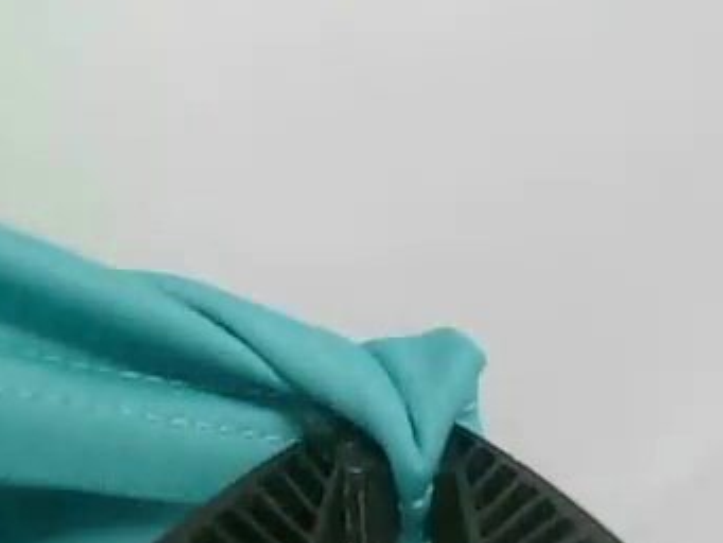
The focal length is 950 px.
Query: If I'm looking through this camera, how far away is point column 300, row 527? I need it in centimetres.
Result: 11.2 cm
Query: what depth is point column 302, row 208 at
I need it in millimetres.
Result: 374 mm
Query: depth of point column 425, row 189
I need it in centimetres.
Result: 37.0 cm
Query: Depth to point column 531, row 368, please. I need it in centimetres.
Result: 36.3 cm
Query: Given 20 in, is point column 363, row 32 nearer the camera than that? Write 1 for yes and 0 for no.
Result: 1
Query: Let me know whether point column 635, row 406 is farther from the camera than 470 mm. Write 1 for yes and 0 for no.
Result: 0
